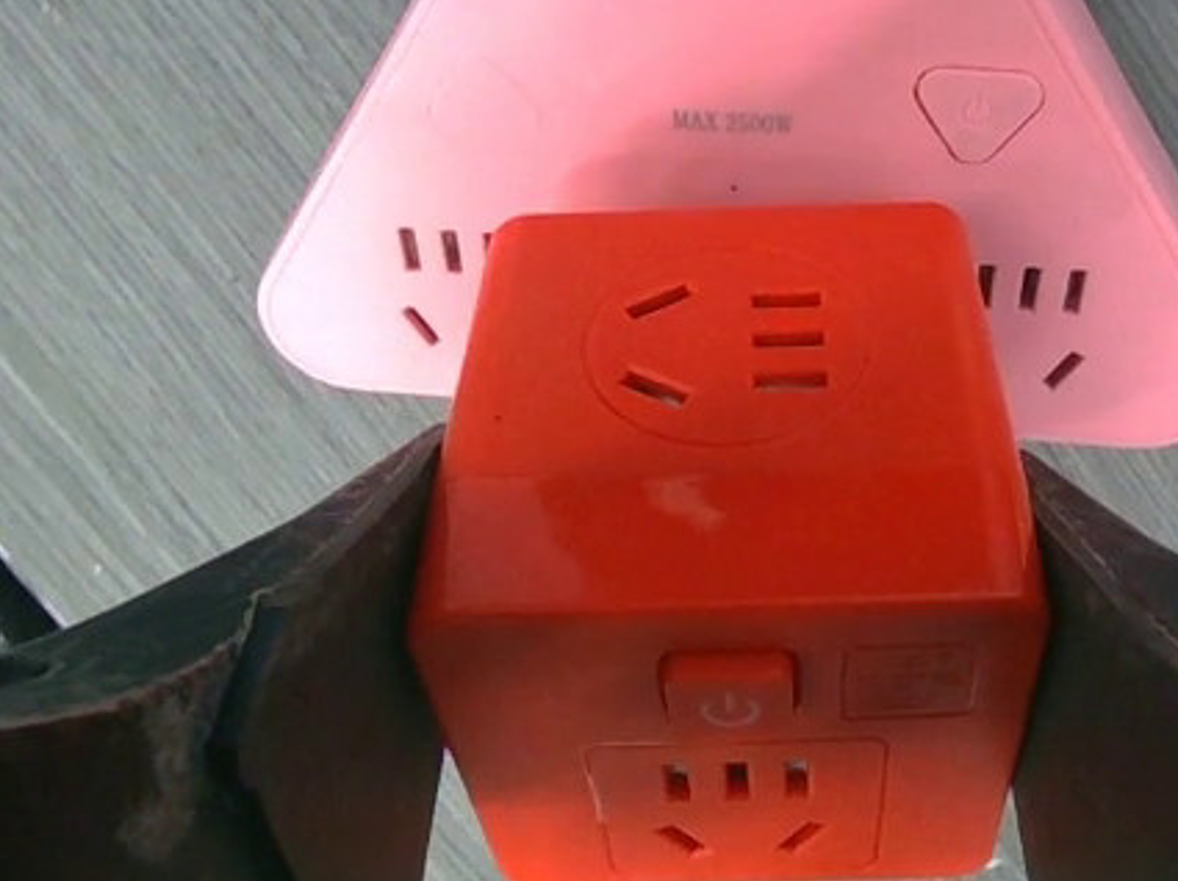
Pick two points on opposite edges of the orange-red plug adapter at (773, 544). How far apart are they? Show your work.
True size ≈ 5.6 cm
Edges: (425, 555), (1032, 537)
Size in the image = sqrt((1032 - 425)^2 + (555 - 537)^2) = 607 px
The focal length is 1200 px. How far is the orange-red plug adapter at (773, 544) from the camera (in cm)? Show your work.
Distance from the camera = focal length * true size / size in the image = 1200 * 5.6 / 607 = 11.1 cm
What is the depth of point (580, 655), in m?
0.109
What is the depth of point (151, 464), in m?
0.231
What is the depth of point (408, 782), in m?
0.118
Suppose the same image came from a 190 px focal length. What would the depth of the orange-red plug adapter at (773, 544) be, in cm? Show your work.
Distance from the camera = focal length * true size / size in the image = 190 * 5.6 / 607 = 1.8 cm
